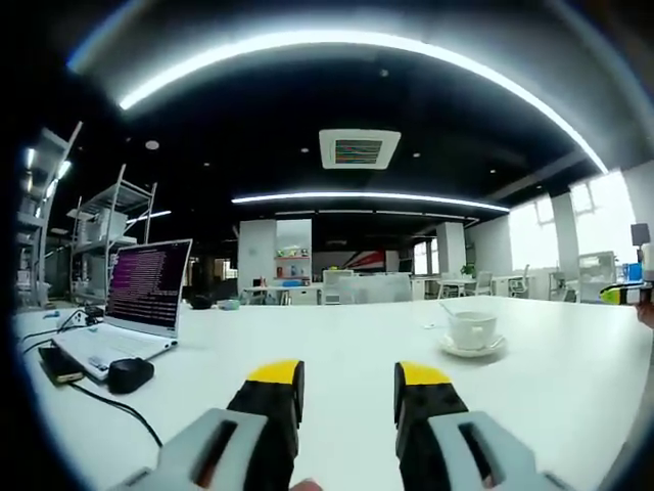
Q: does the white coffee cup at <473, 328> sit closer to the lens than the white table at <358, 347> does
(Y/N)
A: Y
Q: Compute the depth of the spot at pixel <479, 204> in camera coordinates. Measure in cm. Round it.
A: 420 centimetres
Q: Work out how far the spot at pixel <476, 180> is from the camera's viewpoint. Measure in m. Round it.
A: 3.24 metres
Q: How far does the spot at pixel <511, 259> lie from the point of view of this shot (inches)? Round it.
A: 173 inches
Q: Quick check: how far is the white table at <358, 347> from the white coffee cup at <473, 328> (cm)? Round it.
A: 24 centimetres
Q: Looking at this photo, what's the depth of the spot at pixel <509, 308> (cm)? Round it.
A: 66 centimetres
